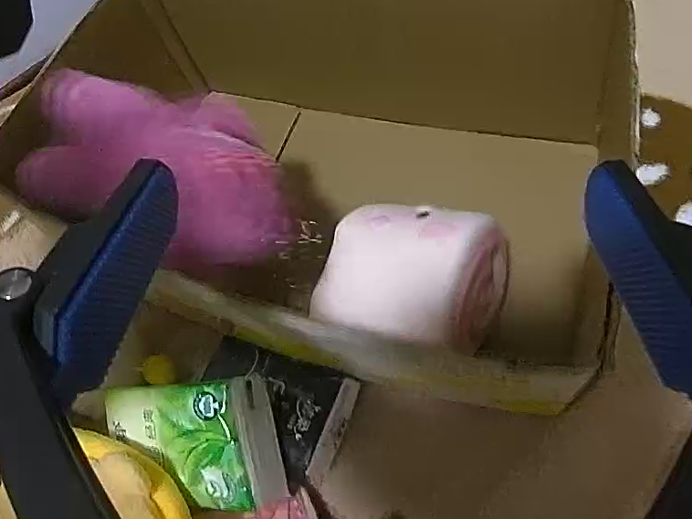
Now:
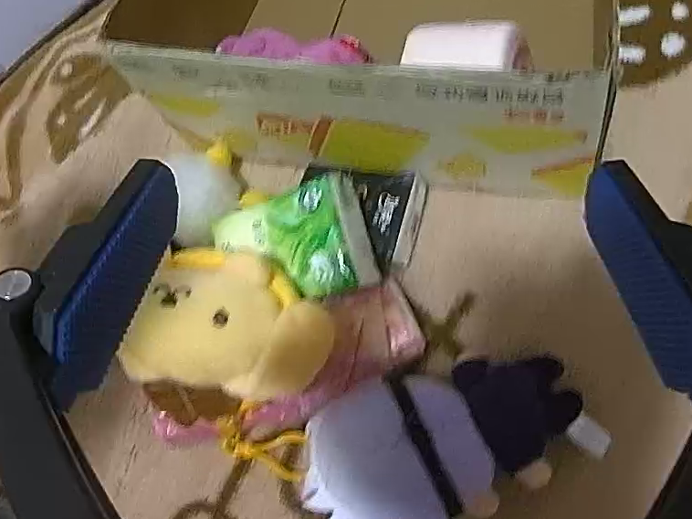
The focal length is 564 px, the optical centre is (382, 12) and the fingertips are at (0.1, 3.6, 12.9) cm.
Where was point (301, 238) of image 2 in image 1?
[194, 446]
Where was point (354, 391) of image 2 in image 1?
out of view
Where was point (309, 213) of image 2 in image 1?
[204, 421]
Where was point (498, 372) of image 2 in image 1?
out of view
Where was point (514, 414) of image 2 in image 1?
out of view
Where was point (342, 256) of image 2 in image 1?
[239, 477]
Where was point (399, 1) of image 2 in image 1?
[360, 131]
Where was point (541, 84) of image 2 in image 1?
[500, 371]
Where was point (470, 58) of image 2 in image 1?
[417, 272]
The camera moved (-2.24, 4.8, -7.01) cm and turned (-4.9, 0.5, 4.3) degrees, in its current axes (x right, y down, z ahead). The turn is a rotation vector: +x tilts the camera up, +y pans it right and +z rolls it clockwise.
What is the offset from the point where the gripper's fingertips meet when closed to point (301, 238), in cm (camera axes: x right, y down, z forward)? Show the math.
Match in image 1: (194, 446)
Lens distortion: too large to triangulate
Estimated depth ≈ 23.5 cm
Right of the camera ≈ -3.6 cm
Down from the camera ≈ 10.1 cm
Offset = (right, down, depth) - fingertips = (-3.6, 10.1, 23.5) - (0.1, 3.6, 12.9) = (-3.7, 6.5, 10.6) cm
Between the fingers? no
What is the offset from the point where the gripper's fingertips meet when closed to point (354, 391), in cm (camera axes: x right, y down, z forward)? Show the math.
Match in image 1: out of view, so can't triangulate
Estimated depth ≈ 18.8 cm
Right of the camera ≈ -1.1 cm
Down from the camera ≈ 15.1 cm
Offset = (right, down, depth) - fingertips = (-1.1, 15.1, 18.8) - (0.1, 3.6, 12.9) = (-1.2, 11.5, 5.9) cm
Between the fingers? no
